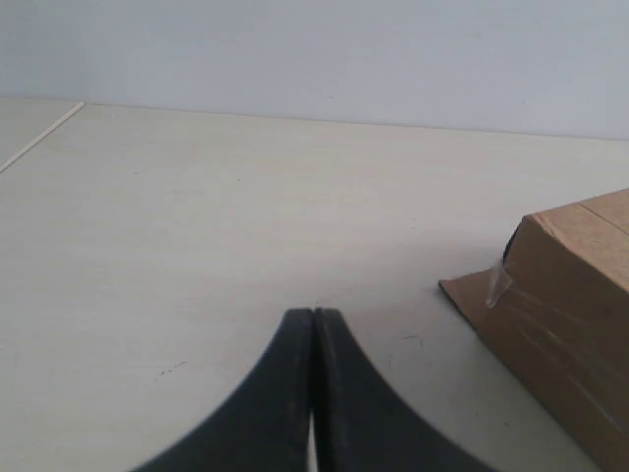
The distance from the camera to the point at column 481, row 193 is fifty-two centimetres.
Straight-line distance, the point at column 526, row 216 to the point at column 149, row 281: twenty-eight centimetres.
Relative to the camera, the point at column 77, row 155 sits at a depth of fifty-four centimetres.
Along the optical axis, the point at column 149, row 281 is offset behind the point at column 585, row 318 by twelve centimetres.
